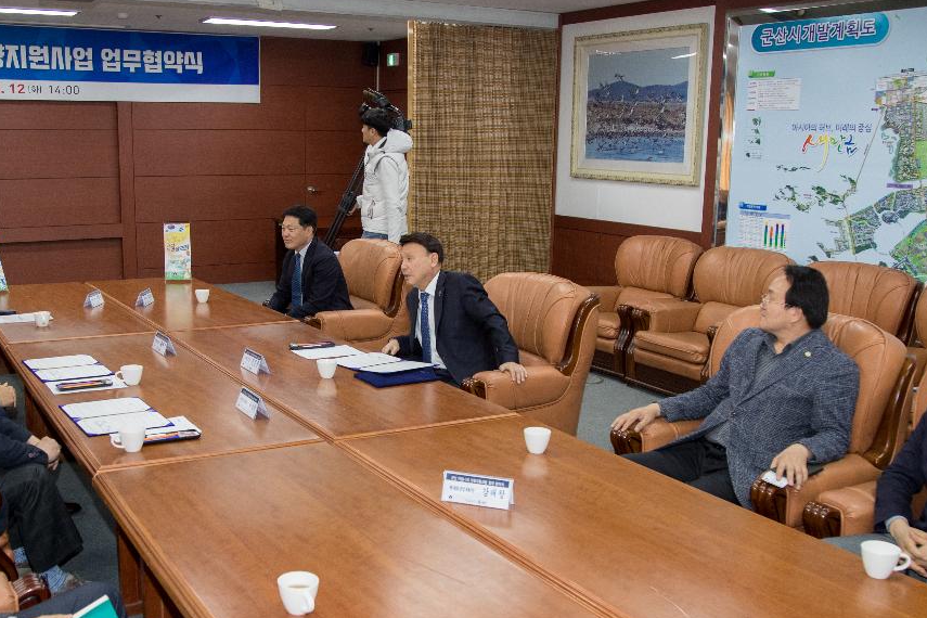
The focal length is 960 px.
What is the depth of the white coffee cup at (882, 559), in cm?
206.1
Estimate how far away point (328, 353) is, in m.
4.232
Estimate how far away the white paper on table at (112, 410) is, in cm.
330.3
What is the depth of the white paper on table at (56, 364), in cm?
402.0
